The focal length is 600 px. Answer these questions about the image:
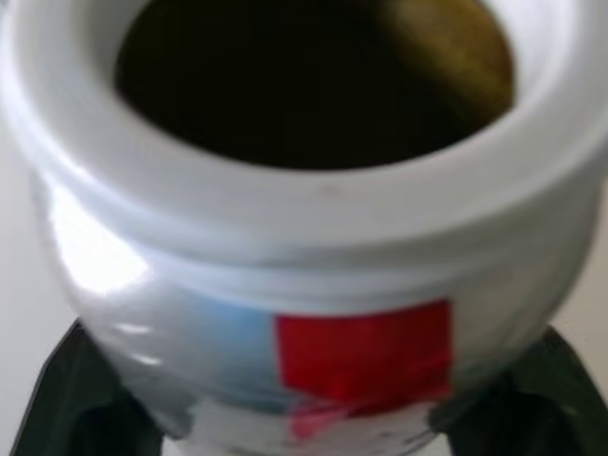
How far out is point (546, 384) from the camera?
8.3 centimetres

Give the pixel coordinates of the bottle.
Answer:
[319,157]

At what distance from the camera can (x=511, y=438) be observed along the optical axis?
0.086 meters

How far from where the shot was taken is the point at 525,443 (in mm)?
85

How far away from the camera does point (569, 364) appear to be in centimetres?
8.6

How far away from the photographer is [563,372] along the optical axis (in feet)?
0.279

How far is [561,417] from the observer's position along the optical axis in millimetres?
80
